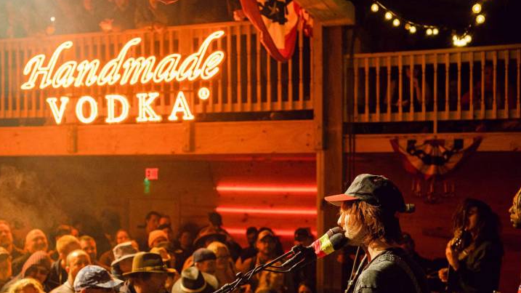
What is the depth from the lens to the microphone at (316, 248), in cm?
337.3
